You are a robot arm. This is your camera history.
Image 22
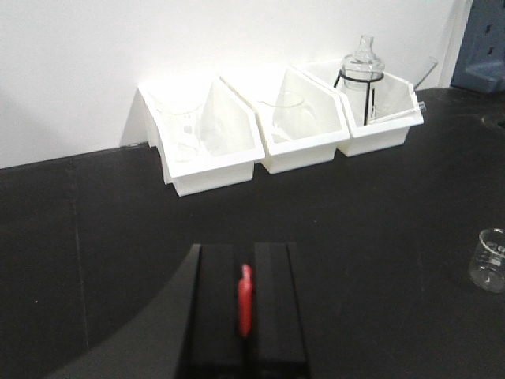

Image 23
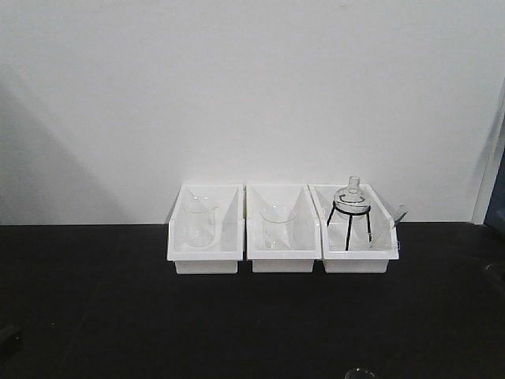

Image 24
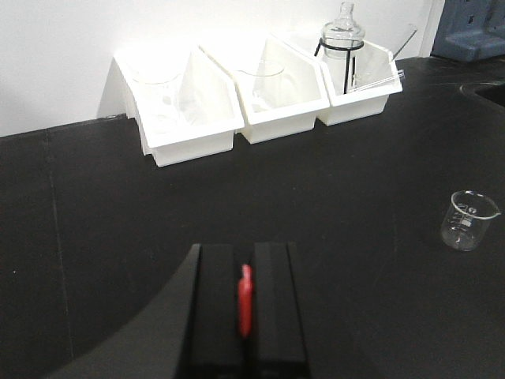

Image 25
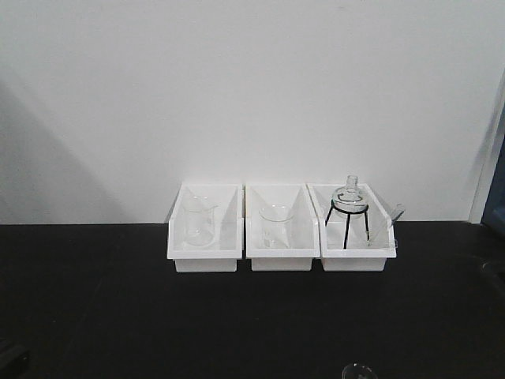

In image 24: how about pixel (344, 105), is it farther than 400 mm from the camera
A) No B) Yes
B)

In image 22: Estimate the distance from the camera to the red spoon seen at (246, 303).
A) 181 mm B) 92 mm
B)

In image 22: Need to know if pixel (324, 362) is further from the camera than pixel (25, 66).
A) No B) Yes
A)

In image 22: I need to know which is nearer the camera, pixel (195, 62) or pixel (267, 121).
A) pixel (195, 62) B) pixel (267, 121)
B)

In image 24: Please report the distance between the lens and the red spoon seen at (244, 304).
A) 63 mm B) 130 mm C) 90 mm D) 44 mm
C)

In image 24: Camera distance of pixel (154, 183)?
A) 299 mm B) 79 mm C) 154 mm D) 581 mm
D)

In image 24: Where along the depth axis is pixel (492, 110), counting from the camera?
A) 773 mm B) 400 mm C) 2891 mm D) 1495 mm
A)

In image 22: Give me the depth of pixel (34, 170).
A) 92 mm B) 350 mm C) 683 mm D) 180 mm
C)

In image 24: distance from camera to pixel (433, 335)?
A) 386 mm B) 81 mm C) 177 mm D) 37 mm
A)

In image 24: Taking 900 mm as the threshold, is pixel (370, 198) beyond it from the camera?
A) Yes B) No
B)

